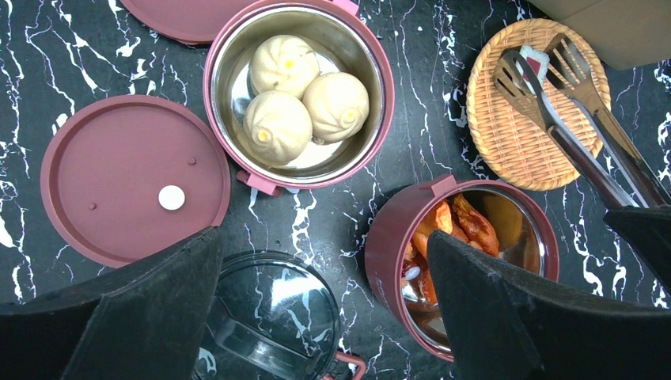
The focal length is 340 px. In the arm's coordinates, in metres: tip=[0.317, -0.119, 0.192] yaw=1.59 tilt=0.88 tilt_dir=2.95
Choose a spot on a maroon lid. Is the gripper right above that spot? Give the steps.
Maroon lid: at (189, 20)
Going straight down, the gripper lands at: (280, 207)
Gap right in the image: about -0.078 m
Gap up in the image: about 0.163 m
Image right, in the arm's axes = (cos(yaw), sin(yaw)) = (cos(1.59), sin(1.59)) = (-0.019, 1.000)
Image up, in the arm's axes = (-sin(yaw), cos(yaw)) = (-1.000, -0.019)
Move = gap right * image right + gap up * image up = -0.078 * (-0.019, 1.000) + 0.163 * (-1.000, -0.019) = (-0.162, -0.081) m
New position = tip + move = (0.317, -0.119) + (-0.162, -0.081) = (0.155, -0.200) m
Distance to move = sqrt((-0.162)^2 + (-0.081)^2) = 0.181 m
Lined up (within 0.02 m)? 0.181 >= 0.02, so no
